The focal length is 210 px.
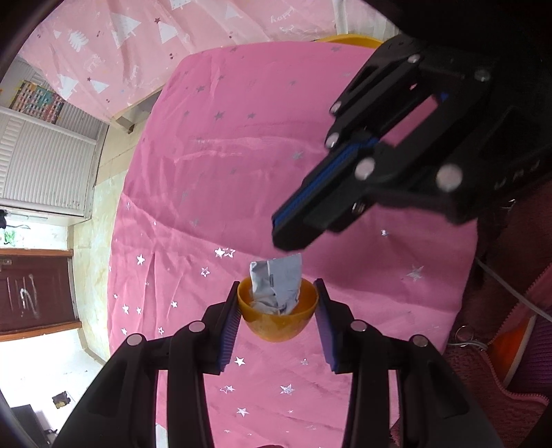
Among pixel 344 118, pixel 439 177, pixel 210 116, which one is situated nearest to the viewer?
pixel 439 177

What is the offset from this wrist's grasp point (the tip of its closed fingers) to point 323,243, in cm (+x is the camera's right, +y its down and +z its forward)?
(3.9, -2.8, 4.3)

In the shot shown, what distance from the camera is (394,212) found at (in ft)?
0.52

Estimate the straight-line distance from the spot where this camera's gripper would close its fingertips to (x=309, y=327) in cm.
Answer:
6.8

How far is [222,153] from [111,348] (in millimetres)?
372

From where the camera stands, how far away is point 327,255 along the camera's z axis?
17.2 cm

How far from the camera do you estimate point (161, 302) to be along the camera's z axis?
217 millimetres

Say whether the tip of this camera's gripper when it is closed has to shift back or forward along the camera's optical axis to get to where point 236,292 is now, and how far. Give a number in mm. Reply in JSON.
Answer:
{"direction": "back", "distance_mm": 19}

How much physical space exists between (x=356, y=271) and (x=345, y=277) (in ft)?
0.03

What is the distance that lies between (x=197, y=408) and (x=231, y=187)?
0.613ft

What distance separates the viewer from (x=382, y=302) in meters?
0.16

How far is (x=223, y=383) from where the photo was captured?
19.0 cm

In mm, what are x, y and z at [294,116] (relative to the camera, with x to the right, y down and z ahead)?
(17, -119, 188)

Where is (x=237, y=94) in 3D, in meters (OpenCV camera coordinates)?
(-0.047, -0.164, 0.206)

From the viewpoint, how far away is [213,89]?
0.22 m

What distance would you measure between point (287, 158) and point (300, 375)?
20.7 cm

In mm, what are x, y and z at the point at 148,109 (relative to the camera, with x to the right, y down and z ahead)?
(-1034, -1006, 1241)

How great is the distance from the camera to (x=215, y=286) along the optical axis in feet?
0.65

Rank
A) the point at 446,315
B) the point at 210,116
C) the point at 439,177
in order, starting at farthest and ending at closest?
the point at 210,116 → the point at 446,315 → the point at 439,177

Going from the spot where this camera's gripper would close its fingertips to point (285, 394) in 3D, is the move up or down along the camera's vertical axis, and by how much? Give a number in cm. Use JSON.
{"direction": "down", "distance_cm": 13.0}

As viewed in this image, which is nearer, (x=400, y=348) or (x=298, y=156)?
(x=400, y=348)

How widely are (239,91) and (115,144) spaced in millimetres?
1983

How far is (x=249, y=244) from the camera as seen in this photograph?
19.1cm

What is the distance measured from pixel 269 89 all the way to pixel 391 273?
224mm

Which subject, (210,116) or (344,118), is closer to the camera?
(344,118)

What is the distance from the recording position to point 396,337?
0.492 feet

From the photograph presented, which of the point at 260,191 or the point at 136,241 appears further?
the point at 136,241
